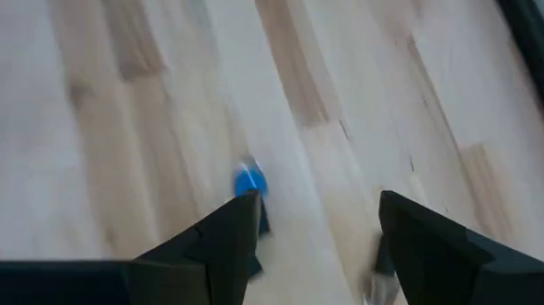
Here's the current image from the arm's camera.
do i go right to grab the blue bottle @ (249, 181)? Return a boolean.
false
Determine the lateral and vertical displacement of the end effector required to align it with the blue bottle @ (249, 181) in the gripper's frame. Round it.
4 cm to the left; 5 cm down
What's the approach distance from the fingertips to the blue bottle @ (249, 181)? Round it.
12 cm
